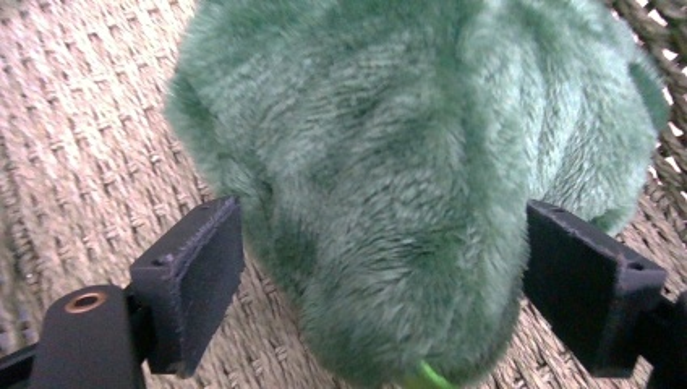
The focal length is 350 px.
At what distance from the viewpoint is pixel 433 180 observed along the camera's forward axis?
79 mm

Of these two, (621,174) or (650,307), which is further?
(621,174)

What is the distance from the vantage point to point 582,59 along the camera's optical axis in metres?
0.095

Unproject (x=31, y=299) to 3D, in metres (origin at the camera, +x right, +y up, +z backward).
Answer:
(-0.131, -0.044, -0.146)

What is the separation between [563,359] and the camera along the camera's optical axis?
139mm

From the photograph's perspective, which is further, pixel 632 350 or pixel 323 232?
pixel 323 232

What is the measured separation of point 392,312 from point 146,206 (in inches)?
5.11

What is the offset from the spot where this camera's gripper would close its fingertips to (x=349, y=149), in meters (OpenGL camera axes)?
(-0.008, 0.019, 0.026)

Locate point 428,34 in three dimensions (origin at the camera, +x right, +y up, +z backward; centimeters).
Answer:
(2.3, 4.3, -9.4)

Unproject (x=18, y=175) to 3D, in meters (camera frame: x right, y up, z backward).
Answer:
(-0.149, 0.009, -0.160)

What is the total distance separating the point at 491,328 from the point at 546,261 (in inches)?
0.77

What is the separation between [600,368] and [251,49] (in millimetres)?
108

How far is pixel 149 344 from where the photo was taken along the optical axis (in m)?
0.064

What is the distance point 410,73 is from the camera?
8.8cm

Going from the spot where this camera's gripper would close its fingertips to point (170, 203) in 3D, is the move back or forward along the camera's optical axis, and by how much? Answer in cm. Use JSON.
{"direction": "forward", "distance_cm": 4.5}

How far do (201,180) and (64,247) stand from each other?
66mm

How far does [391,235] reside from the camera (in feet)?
0.263

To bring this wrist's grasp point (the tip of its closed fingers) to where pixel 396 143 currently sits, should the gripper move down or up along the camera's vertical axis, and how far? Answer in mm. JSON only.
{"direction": "up", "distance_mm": 20}

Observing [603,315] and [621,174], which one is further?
[621,174]

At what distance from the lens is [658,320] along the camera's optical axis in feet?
0.201

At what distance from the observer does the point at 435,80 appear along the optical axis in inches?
3.80

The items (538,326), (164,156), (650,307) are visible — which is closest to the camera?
(650,307)

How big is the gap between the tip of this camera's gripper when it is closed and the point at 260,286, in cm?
6.4

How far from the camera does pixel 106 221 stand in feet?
0.513

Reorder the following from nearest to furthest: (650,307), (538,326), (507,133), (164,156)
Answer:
1. (650,307)
2. (507,133)
3. (538,326)
4. (164,156)

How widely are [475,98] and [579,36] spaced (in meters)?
0.030

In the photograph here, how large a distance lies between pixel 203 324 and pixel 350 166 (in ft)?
0.159
